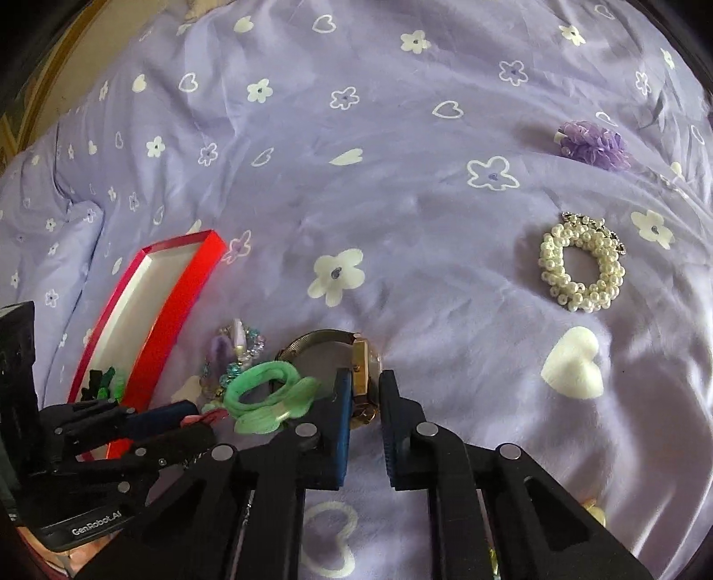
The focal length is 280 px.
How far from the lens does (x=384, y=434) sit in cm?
8.4

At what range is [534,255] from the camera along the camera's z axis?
134mm

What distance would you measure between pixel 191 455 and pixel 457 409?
0.15 m

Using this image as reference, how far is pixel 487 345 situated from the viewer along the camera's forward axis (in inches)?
4.71

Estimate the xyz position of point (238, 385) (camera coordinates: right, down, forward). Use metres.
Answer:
(-0.067, 0.043, 0.133)

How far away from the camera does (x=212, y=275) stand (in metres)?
0.24

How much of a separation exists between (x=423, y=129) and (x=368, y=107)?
0.10m

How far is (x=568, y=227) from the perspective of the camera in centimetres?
12.9

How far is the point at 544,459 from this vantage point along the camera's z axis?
0.272 feet

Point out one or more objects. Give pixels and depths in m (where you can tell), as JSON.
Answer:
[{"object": "pearl bracelet", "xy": [582, 263]}, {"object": "mint hair tie", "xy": [267, 396]}, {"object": "watch", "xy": [363, 379], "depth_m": 0.116}]

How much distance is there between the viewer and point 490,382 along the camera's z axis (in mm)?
111

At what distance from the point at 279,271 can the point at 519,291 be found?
0.17 meters

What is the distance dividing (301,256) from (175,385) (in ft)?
0.48

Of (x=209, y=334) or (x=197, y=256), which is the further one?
(x=197, y=256)

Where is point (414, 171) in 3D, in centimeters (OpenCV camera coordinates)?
(4.4, -11.3, 20.8)

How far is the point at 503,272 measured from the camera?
0.14 metres

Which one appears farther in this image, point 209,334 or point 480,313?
point 209,334

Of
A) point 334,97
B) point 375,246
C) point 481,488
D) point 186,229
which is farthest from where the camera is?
point 186,229
